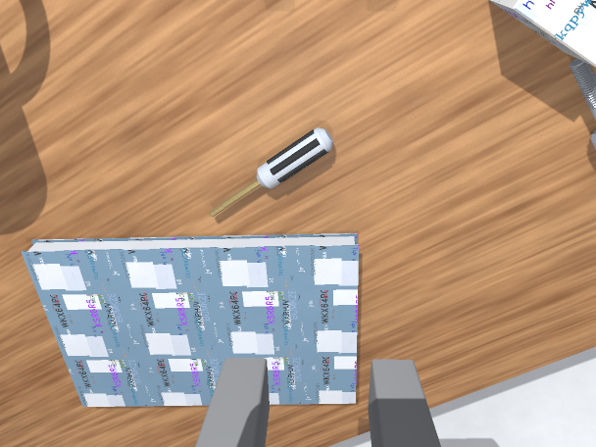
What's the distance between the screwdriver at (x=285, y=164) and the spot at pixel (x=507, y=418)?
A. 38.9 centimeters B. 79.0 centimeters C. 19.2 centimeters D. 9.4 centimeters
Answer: A
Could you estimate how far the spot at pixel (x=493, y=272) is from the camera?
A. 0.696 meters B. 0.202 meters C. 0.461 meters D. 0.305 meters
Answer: D
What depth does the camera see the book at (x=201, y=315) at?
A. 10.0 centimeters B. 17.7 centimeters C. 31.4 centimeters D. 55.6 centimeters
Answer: C
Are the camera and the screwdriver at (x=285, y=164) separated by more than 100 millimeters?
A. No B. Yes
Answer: B
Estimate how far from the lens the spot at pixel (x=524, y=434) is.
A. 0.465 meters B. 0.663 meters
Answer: A
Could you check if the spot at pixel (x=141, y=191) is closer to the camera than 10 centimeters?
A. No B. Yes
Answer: A
